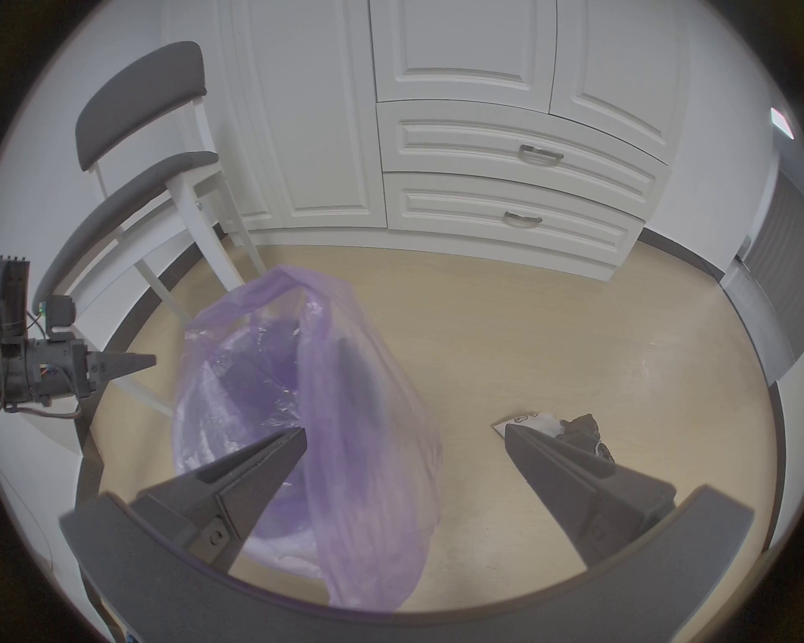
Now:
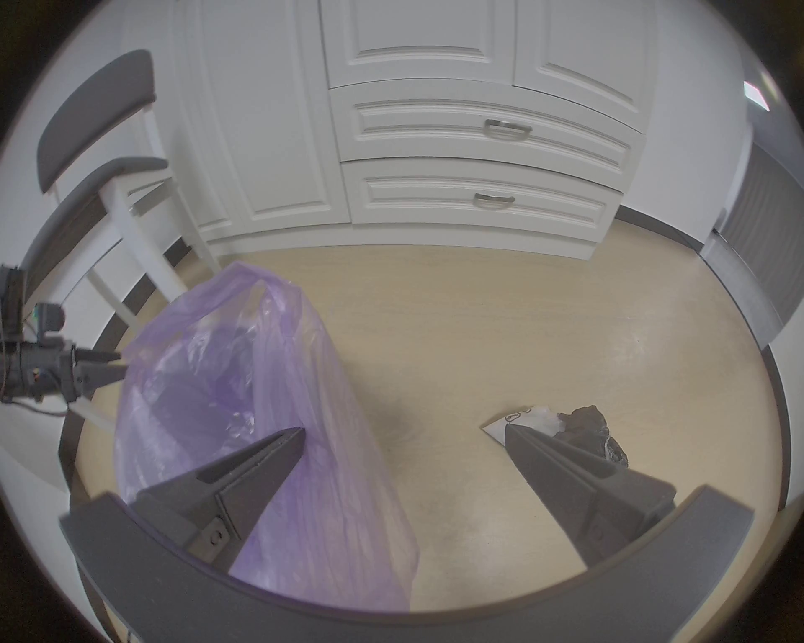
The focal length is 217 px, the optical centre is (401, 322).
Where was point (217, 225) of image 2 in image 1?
[257, 217]
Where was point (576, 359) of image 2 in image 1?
[584, 375]
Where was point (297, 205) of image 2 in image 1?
[338, 207]
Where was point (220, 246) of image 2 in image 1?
[259, 236]
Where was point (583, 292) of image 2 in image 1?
[598, 313]
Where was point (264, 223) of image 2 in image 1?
[303, 220]
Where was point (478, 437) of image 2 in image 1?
[488, 433]
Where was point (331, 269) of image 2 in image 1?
[365, 270]
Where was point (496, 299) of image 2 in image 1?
[516, 312]
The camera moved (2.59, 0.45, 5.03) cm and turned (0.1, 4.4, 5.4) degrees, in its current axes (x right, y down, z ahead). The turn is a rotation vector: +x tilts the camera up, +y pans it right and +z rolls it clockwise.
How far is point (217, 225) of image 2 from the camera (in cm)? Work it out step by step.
In image 1: (257, 217)
Lens distortion: too large to triangulate
Depth ≈ 60.7 cm
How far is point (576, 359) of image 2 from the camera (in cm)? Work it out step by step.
In image 1: (584, 375)
Lens distortion: too large to triangulate
Depth ≈ 38.0 cm
